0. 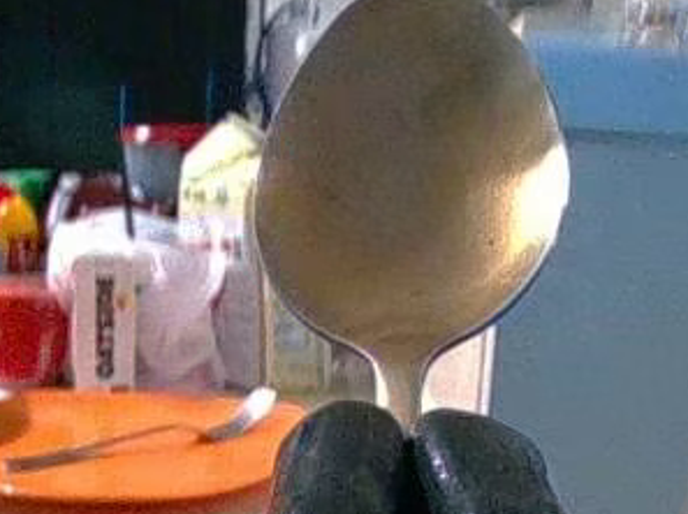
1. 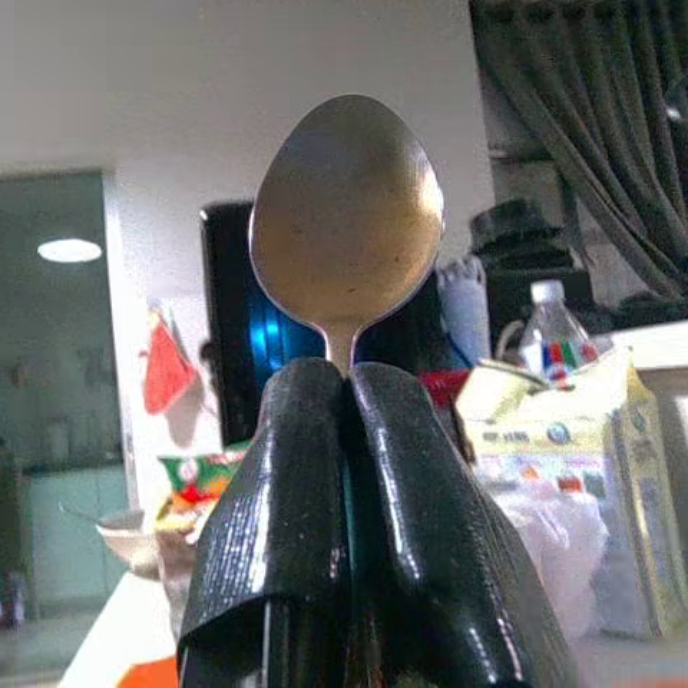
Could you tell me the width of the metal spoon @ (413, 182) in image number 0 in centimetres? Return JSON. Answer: {"value_cm": 4.6}
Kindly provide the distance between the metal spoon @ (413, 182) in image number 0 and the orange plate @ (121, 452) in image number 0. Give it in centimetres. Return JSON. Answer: {"value_cm": 46.4}
